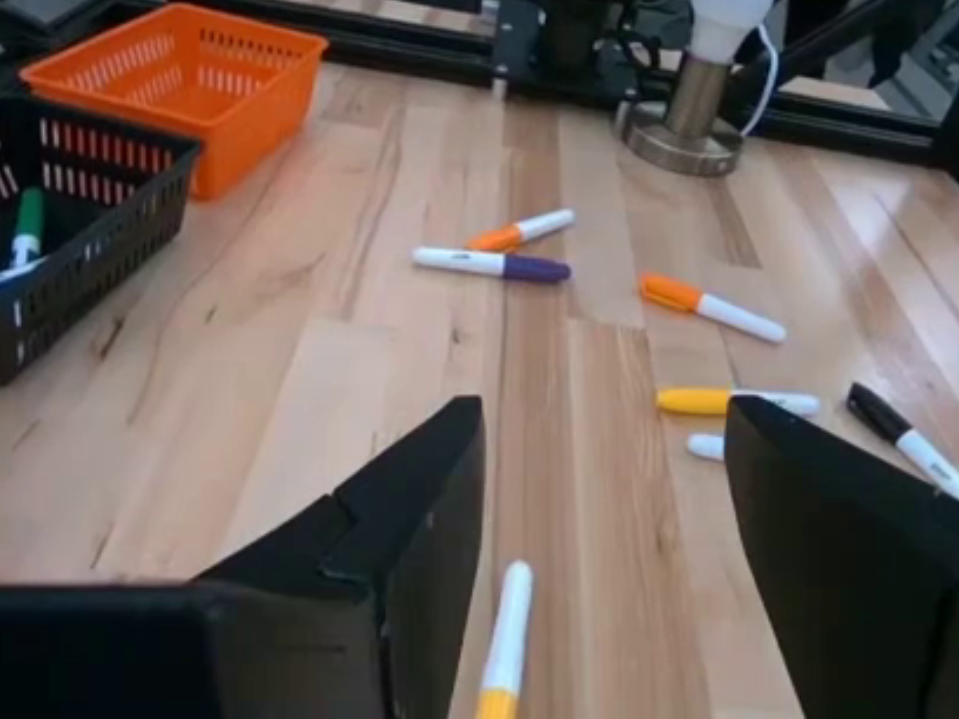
**After rotating this photo by 180 degrees, is the yellow-capped marker located at (682, 400) to the right or left of the purple-capped marker located at (494, 264)?**
left

**Would it be wrong to say the gripper is to the left of the green marker located at (29, 217) in the wrist camera image?**
yes

**If objects in the photo were listed from top to bottom, which of the purple-capped marker located at (494, 264) or the yellow-capped marker located at (682, 400) would come earlier?**
the purple-capped marker

**If the yellow-capped marker located at (682, 400) is to end up where the green marker located at (29, 217) is now, must it go left or right in the camera view?**
left

**If a printer prints this photo starting from its top edge, which of the yellow-capped marker located at (682, 400) or the purple-capped marker located at (494, 264) gets printed first?**
the purple-capped marker

